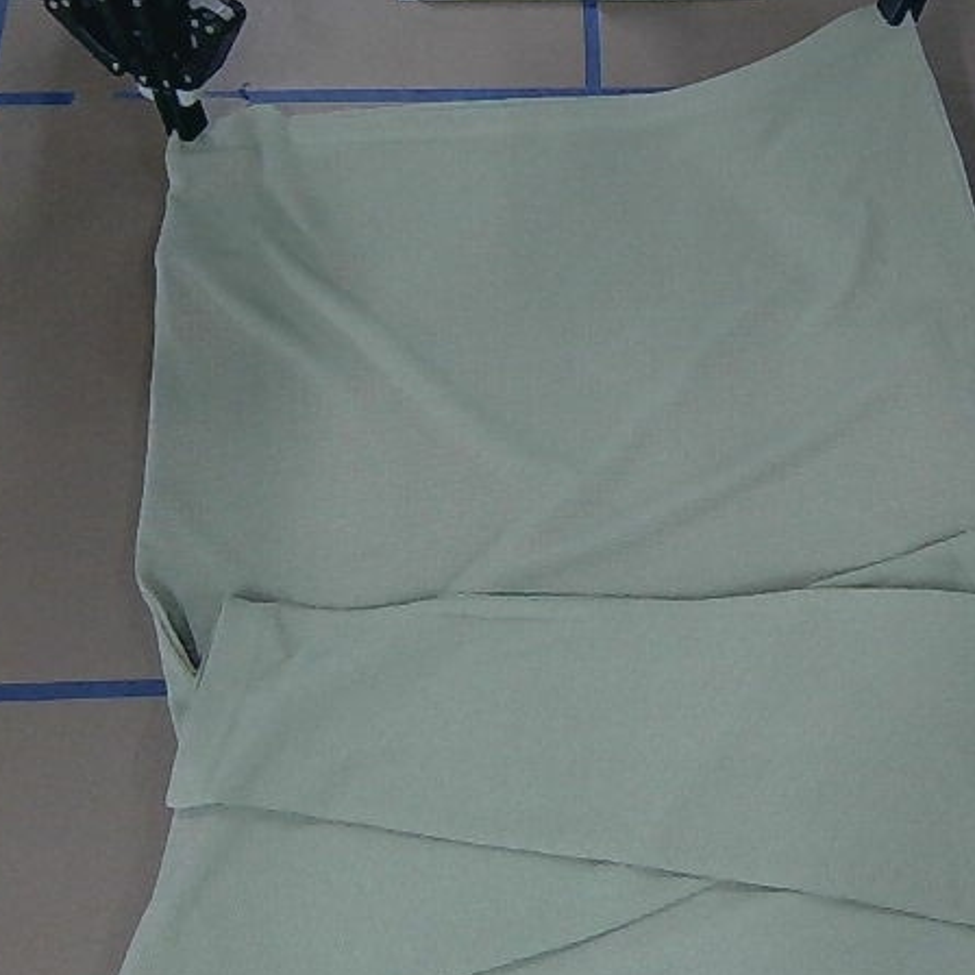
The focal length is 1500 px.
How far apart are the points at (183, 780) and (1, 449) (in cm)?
24.3
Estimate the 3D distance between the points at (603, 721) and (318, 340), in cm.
29.6
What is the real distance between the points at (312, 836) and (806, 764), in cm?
26.3
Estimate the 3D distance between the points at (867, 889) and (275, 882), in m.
0.306
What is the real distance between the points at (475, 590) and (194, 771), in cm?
17.3
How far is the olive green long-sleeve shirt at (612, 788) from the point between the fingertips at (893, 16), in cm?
47.5
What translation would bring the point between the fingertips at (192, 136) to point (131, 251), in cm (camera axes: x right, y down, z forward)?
-3.1, 7.6, -2.1
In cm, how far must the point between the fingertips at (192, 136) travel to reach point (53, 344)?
16.0
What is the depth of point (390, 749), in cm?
80.1
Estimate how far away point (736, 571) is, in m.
0.859
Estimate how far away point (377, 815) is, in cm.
78.9
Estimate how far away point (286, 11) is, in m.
1.016
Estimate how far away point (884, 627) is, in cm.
82.7
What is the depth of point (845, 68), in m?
0.915
